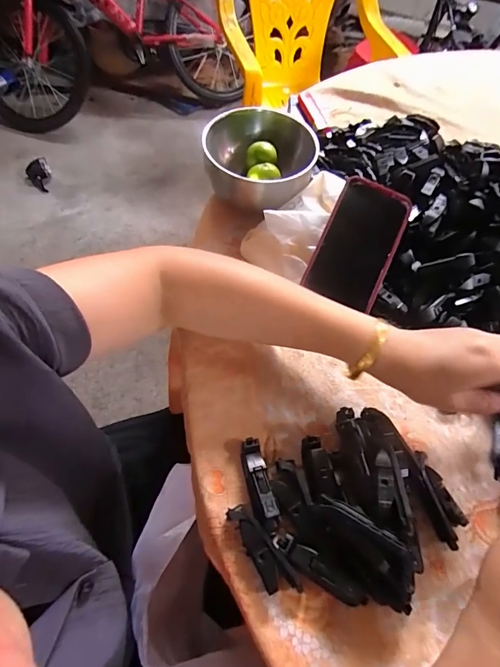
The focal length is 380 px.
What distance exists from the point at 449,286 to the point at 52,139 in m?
1.616

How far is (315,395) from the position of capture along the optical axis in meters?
0.363

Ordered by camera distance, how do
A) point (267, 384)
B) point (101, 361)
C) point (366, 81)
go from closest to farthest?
point (267, 384)
point (366, 81)
point (101, 361)

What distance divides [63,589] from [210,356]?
0.703ft

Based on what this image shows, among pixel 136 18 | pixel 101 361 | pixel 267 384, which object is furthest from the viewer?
pixel 136 18

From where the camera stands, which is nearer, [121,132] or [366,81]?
[366,81]

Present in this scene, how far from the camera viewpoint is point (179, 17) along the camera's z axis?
1.456 meters

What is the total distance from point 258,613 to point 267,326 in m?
0.220

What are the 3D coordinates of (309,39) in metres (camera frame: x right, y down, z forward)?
(0.192, -0.950, 1.235)

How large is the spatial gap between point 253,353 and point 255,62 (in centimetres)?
95.4

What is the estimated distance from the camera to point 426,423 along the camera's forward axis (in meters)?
0.357

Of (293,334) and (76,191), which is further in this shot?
(76,191)

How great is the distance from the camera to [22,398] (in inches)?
10.16

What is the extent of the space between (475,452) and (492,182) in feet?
0.961

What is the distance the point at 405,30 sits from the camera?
1.997 meters

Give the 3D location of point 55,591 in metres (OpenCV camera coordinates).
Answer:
(-0.143, 0.189, 0.280)

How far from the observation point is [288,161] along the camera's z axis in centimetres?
45.5

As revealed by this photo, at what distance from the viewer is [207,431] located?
1.110 feet

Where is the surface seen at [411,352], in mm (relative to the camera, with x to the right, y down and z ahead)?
(126, 15, 297)

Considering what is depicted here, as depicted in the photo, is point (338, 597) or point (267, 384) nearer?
point (338, 597)

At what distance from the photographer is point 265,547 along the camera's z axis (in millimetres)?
288

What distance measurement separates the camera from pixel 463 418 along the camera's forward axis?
362mm

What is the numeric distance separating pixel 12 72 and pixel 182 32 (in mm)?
683
